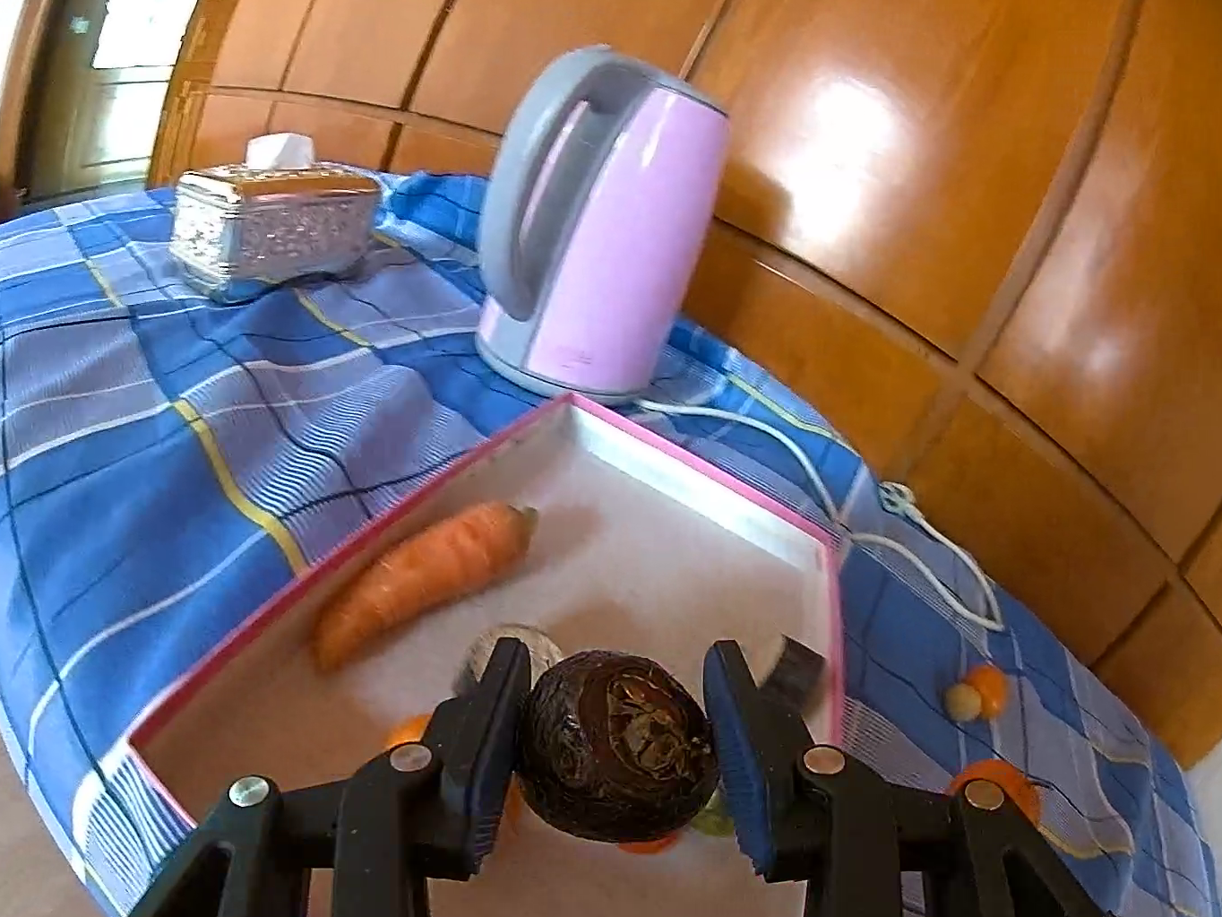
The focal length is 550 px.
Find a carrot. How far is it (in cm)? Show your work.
Pixel: (423, 579)
Endpoints: (400, 542), (437, 609)
Span in pixels = √((437 - 400)² + (609 - 542)²) = 77 px
Physical span ≈ 2.7 cm
Distance from the camera = focal length · physical span / span in pixels = 550 · 2.7 / 77 = 19.3 cm
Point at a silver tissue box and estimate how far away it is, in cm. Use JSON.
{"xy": [275, 229], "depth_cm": 32.9}
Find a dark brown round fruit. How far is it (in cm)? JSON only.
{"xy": [620, 758], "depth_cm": 9.2}
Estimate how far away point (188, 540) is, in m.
0.17
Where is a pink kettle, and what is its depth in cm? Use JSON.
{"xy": [602, 225], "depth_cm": 31.6}
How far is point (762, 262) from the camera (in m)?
0.49
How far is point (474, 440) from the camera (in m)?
0.31
